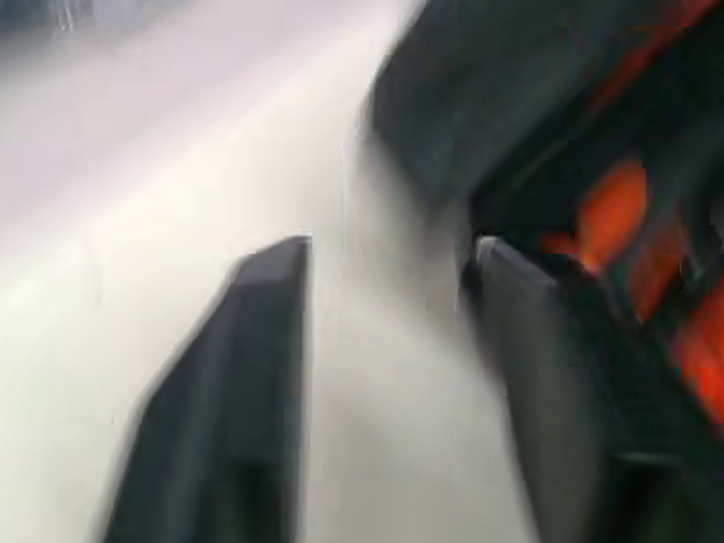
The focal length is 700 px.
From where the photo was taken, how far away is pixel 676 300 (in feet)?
0.545

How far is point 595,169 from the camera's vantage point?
0.585 feet

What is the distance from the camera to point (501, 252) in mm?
99

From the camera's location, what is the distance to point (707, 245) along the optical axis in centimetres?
17.7

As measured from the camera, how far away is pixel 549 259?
9.1 cm

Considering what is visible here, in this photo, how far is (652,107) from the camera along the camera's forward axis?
0.196m

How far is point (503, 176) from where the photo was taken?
0.464 feet
